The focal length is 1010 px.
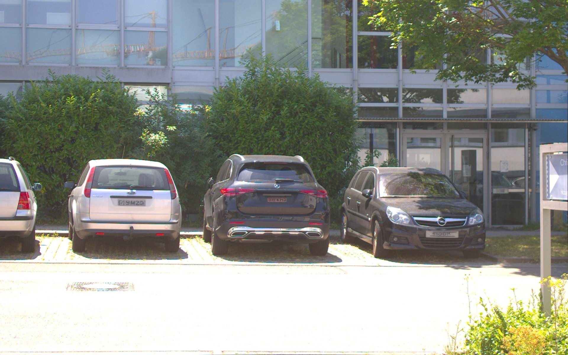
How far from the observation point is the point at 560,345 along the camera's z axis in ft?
22.4

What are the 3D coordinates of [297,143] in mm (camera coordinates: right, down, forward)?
(321, -639, 21740)

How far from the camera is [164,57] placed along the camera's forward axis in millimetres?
25752

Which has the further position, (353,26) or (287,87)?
(353,26)

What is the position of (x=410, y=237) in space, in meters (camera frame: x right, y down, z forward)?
(2.02, 0.99, 15.92)

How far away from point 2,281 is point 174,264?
2.91 metres

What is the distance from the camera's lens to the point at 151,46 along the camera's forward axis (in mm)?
25701

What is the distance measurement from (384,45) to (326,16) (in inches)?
162

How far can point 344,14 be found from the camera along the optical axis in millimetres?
31152

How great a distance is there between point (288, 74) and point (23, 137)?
591 centimetres

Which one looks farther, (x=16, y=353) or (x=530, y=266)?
(x=530, y=266)

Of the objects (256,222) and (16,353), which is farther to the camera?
(256,222)

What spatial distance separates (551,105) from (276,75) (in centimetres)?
876

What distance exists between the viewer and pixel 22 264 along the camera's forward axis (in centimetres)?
1429

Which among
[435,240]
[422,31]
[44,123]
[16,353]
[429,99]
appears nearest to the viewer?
[16,353]

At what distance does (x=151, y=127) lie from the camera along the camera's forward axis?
22022mm

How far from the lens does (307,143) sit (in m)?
22.0

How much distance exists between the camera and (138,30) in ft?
83.8

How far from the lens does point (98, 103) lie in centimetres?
2125

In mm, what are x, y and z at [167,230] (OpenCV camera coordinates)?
(-1780, 872, 15799)

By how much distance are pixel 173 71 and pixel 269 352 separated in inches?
700

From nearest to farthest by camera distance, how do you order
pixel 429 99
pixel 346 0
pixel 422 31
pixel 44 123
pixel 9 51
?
pixel 422 31 → pixel 44 123 → pixel 9 51 → pixel 429 99 → pixel 346 0

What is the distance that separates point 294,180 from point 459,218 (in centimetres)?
266
